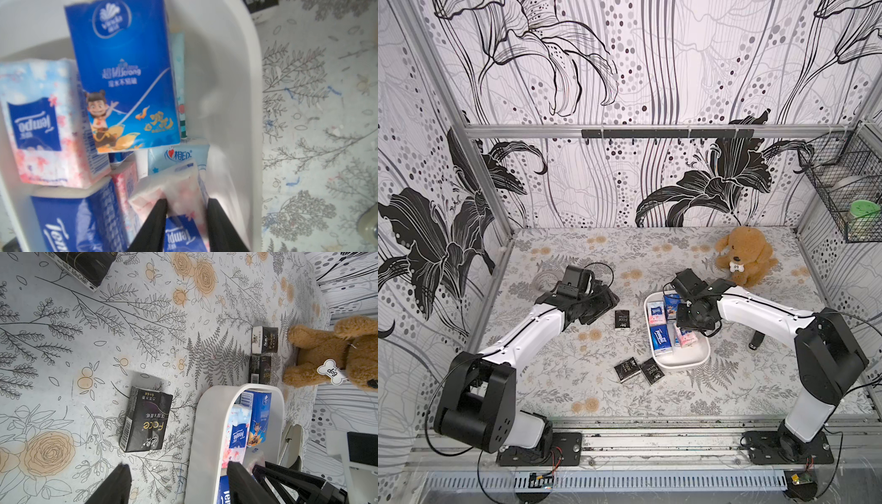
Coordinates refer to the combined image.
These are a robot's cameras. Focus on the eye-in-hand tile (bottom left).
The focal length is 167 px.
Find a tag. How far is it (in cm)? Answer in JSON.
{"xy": [330, 370], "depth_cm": 36.6}
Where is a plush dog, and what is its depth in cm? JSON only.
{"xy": [359, 347], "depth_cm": 32.4}
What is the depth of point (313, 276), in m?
0.48
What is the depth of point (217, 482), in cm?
19.9
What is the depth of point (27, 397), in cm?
13.8
